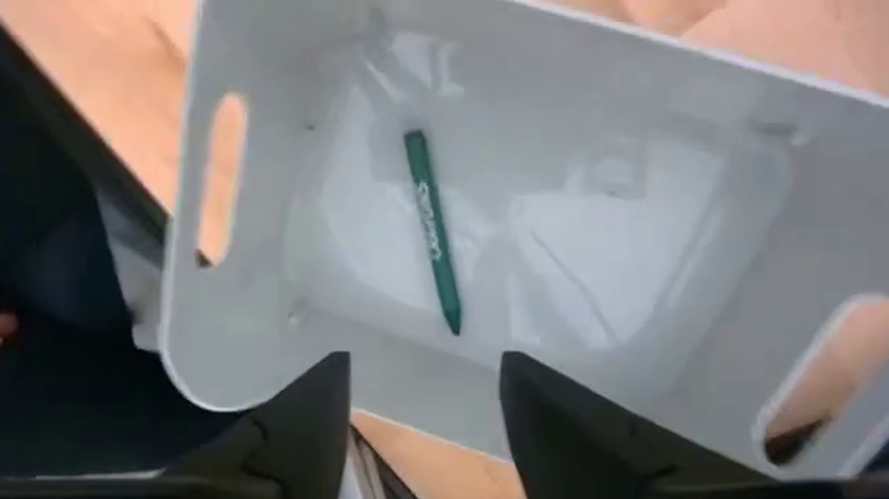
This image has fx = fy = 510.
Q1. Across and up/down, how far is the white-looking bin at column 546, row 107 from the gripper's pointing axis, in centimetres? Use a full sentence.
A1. The gripper should go 4.8 centimetres to the right and 5.1 centimetres up.

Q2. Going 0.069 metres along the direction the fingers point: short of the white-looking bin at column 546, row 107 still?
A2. Yes

